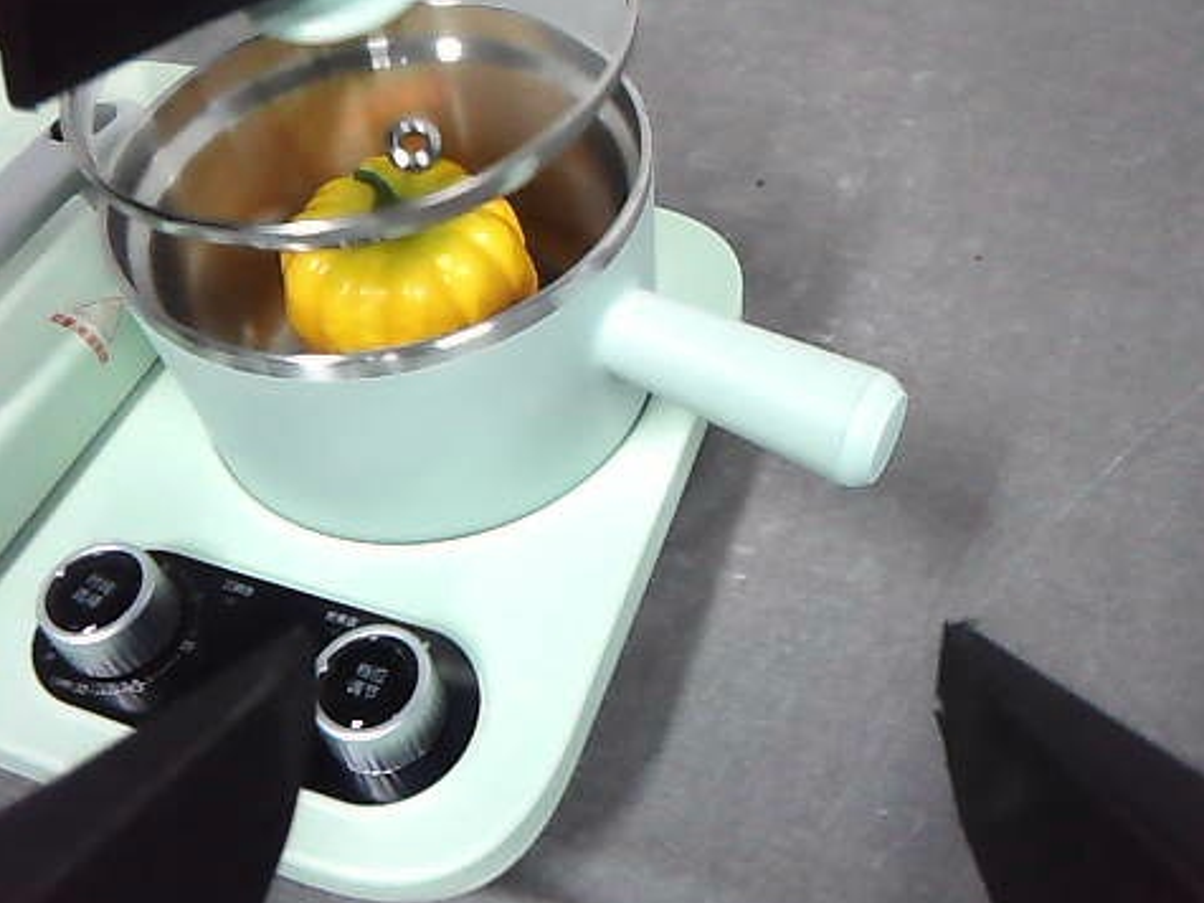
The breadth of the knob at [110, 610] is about 1.5 inches.
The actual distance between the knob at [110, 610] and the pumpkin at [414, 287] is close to 4.9 inches.
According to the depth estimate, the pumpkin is 13.8 inches from the camera.
